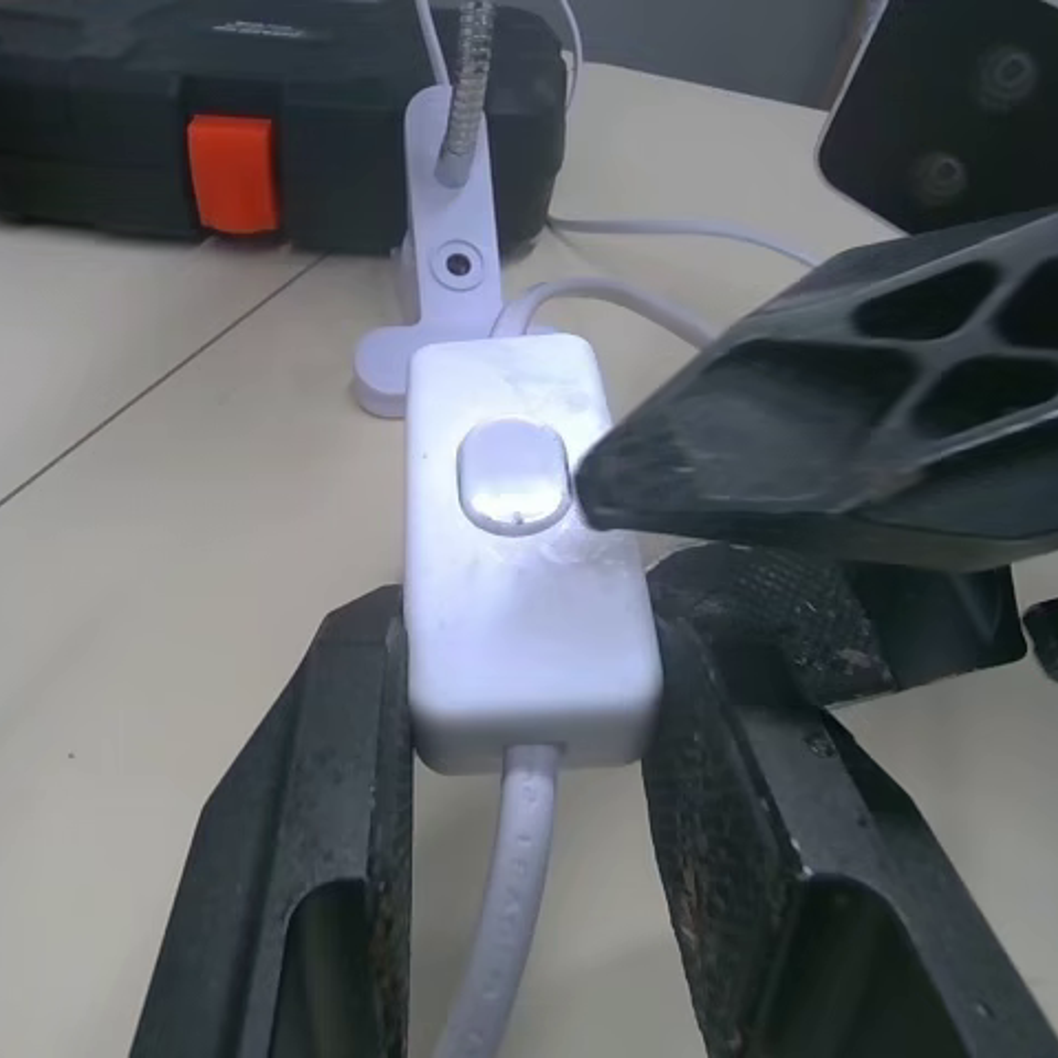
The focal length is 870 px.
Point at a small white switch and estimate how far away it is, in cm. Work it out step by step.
Position in the image: (514, 463)
Edge pixels: (459, 478), (567, 478)
Size in the image = 567 - 459 = 108 px
Real size ~ 1.1 cm
Distance from the camera = focal length * real size / size in the image = 870 * 1.1 / 108 = 8.9 cm
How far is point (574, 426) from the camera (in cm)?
9.4
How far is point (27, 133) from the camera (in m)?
0.321
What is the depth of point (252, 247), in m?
0.358
